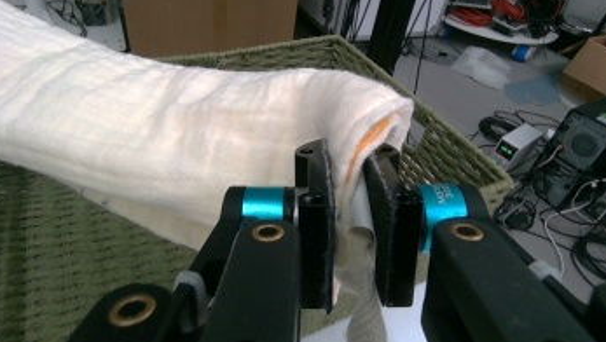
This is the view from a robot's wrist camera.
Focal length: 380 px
How far is the spot at pixel 591,82 from where the picture was taken?
a) 25 cm b) 50 cm c) 101 cm d) 202 cm
=> d
Let me know the depth of the spot at pixel 498,299.
a) 5 cm b) 8 cm c) 3 cm
=> a
In this picture, how far from the camera is the spot at pixel 93,145?
a) 17 cm b) 34 cm
=> a
I want to know how far the spot at pixel 498,299 is from the spot at pixel 93,145.
a) 33 cm b) 17 cm c) 9 cm
=> b
